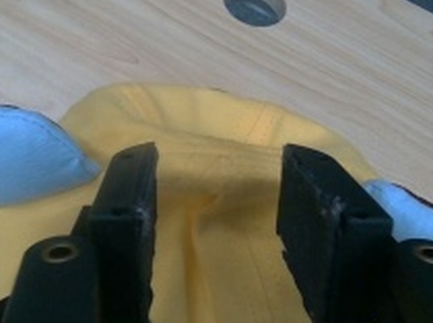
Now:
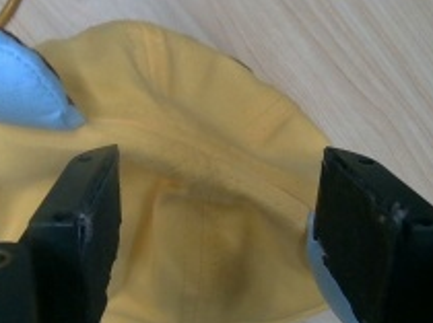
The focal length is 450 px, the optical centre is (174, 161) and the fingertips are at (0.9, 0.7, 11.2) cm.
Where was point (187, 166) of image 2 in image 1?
[213, 170]
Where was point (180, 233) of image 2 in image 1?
[230, 257]
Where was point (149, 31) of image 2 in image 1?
[126, 87]
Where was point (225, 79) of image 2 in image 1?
[209, 104]
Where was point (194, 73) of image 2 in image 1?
[180, 107]
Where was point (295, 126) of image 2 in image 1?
[290, 122]
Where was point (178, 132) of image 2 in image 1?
[191, 146]
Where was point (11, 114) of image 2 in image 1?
[32, 178]
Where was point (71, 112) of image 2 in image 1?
[87, 159]
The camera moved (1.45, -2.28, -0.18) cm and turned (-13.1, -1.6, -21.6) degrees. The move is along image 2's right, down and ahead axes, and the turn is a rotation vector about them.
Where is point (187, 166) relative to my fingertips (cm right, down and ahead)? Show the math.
Same point in image 1: (213, 170)
Lens distortion: small
Corrected for the turn = (213, 170) rotated by (13.1, 1.6, 21.6) degrees = (240, 85)
Parallax in y = 85 - 166 = -81 px
Pixels from centre = 85 - 161 = -76 px
Depth = (focal length * move down - pixels from centre * move ahead) / parallax = (450 * (-2.28) - (-76) * (-0.18)) / (-81) = (-1026 - 13.68) / (-81) = -1039.68 / (-81) = 12.8 cm
Right of the camera = (x - centre x) * depth / focal length = (187 - 174) * 12.8 / 450 = 0.4 cm
Down from the camera = (y - centre y) * depth / focal length = (166 - 161) * 12.8 / 450 = 0.1 cm
From the fingertips = (right, down, depth) - fingertips = (0.4, 0.1, 12.8) - (0.9, 0.7, 11.2) = (-0.5, -0.6, 1.6) cm
Between the fingers? no
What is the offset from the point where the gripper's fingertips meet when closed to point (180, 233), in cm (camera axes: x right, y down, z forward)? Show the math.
Same point in image 1: (230, 257)
Lens distortion: small
Corrected for the turn = (230, 257) rotated by (13.1, 1.6, 21.6) degrees = (221, 171)
Parallax in y = 171 - 233 = -62 px
Pixels from centre = 171 - 161 = 10 px
Depth = (focal length * move down - pixels from centre * move ahead) / parallax = (450 * (-2.28) - 10 * (-0.18)) / (-62) = (-1026 - (-1.8)) / (-62) = -1024.2 / (-62) = 16.5 cm
Right of the camera = (x - centre x) * depth / focal length = (180 - 174) * 16.5 / 450 = 0.2 cm
Down from the camera = (y - centre y) * depth / focal length = (233 - 161) * 16.5 / 450 = 2.6 cm
From the fingertips = (right, down, depth) - fingertips = (0.2, 2.6, 16.5) - (0.9, 0.7, 11.2) = (-0.7, 1.9, 5.3) cm
Between the fingers? no
